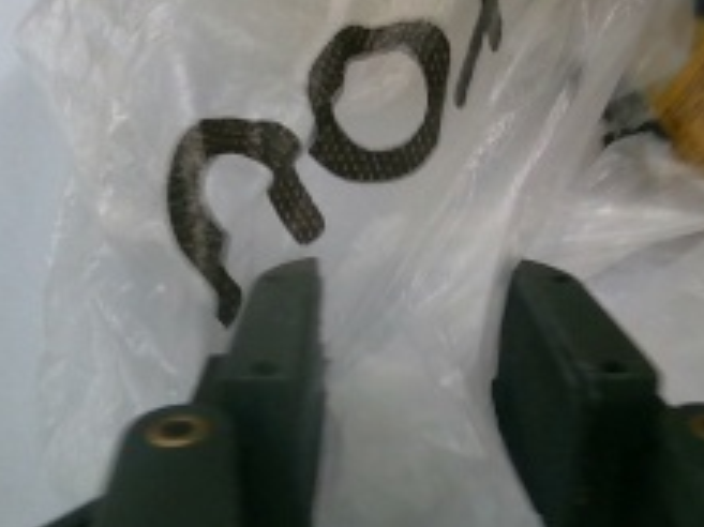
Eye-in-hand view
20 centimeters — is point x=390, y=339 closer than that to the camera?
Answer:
Yes.
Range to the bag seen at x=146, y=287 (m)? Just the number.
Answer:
0.107
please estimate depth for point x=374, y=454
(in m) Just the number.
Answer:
0.094
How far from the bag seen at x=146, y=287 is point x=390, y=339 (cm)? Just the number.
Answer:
3.8
